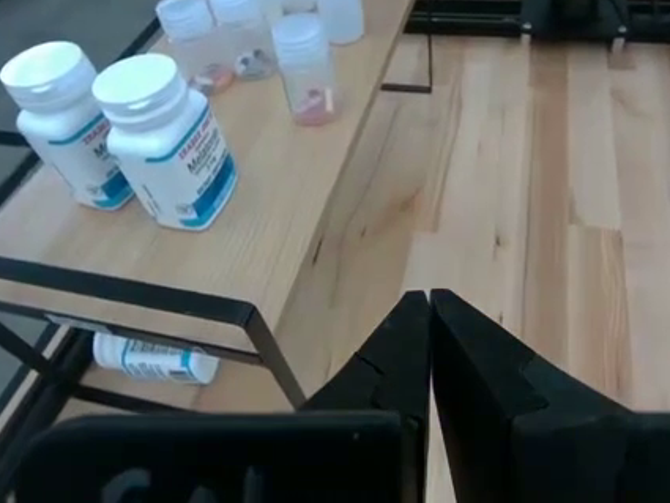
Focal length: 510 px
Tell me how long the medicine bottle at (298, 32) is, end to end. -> Approx. 65 millimetres.
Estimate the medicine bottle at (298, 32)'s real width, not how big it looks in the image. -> Approx. 30 millimetres.
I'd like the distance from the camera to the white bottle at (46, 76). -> Approx. 242 millimetres.
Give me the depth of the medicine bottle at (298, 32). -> Approx. 295 millimetres.
